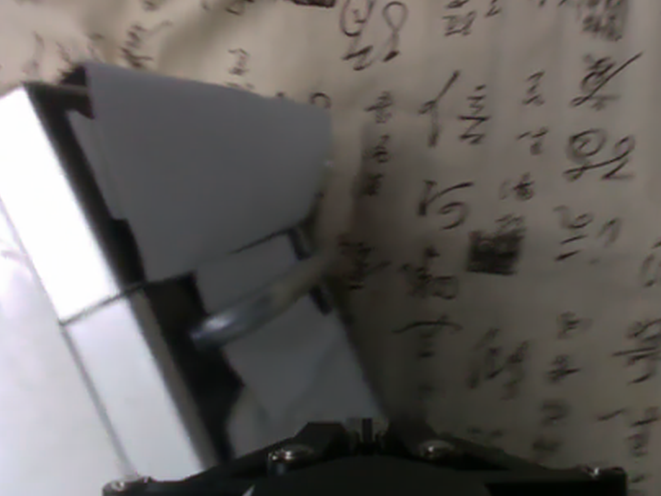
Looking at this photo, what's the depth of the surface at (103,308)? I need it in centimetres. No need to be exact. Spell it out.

twenty-five centimetres

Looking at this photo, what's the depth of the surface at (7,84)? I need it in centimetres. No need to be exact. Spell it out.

fifty-four centimetres

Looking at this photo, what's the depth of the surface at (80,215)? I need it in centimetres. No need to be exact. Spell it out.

twenty-five centimetres

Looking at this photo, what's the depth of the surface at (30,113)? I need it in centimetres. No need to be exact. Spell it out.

twenty-five centimetres

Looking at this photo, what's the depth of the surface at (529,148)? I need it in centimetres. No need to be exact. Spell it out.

forty-seven centimetres

